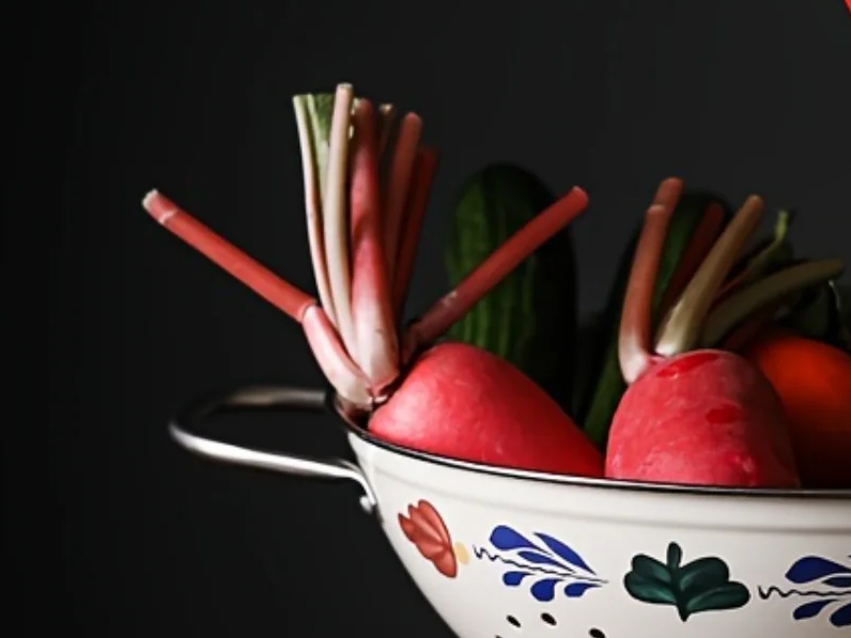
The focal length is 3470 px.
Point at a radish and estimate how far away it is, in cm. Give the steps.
Location: (375, 286)
Opposite edges: (295, 100), (552, 472)
Size in the image = √((552 − 295)² + (472 − 100)²) = 452 px
True size ≈ 12.1 cm
Depth = focal length × true size / size in the image = 3470 × 12.1 / 452 = 92.9 cm
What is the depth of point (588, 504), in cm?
85.3
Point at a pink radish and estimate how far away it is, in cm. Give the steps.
Location: (690, 378)
Opposite edges: (674, 180), (702, 484)
Size in the image = √((702 − 674)² + (484 − 180)²) = 305 px
True size ≈ 7.7 cm
Depth = focal length × true size / size in the image = 3470 × 7.7 / 305 = 87.6 cm
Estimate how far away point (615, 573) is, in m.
0.859
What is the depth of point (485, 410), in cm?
88.9
